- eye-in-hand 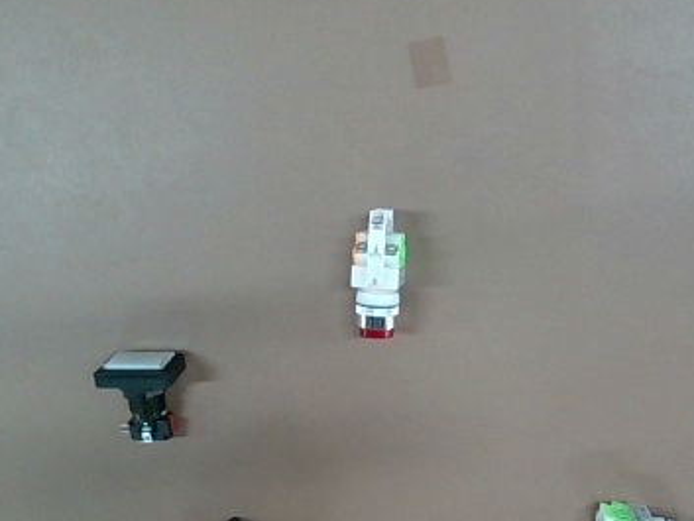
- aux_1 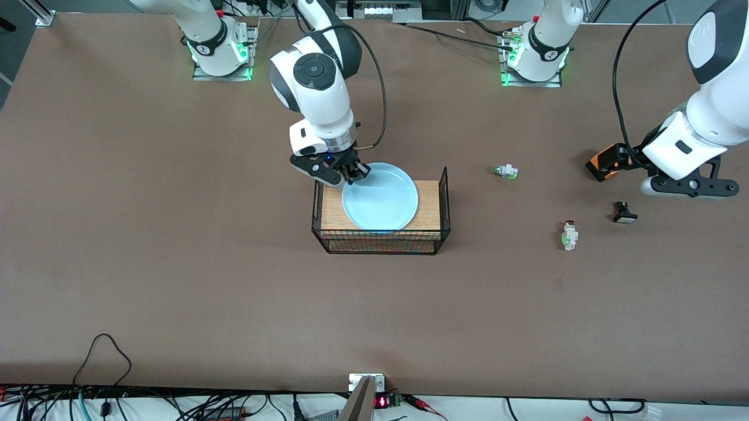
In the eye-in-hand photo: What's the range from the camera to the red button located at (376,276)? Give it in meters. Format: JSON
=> {"answer_m": 0.481}
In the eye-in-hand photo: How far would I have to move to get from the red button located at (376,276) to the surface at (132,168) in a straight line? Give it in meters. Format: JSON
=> {"answer_m": 0.184}
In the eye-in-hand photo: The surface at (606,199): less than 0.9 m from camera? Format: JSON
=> {"answer": true}
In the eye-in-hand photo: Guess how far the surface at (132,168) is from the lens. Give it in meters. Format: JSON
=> {"answer_m": 0.540}
